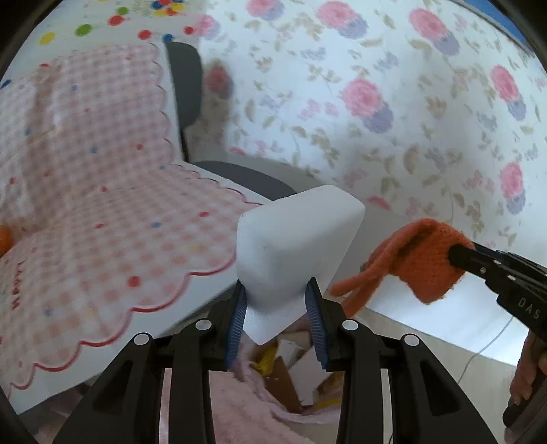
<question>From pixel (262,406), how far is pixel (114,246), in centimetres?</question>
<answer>That's roughly 27.4 cm.</answer>
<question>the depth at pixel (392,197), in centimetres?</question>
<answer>It's 51.7 cm away.</answer>
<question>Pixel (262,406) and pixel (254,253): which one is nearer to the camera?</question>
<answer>That would be pixel (254,253).</answer>
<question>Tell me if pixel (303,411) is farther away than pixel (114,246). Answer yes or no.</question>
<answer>Yes</answer>
